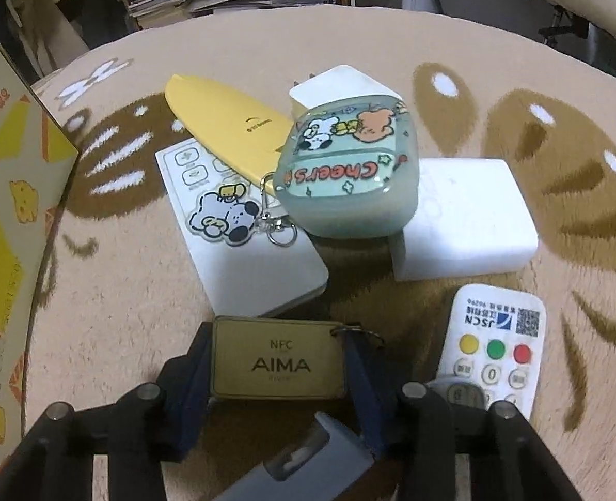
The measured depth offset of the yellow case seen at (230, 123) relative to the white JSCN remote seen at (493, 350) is 5.3 cm.
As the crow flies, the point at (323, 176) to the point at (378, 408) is 7.6 cm.
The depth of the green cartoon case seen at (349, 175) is 10.4 cm.
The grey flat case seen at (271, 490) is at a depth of 7.8 cm.
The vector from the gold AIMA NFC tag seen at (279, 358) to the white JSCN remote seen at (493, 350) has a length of 8.0 cm.
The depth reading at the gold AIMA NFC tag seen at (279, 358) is 10.5 cm.
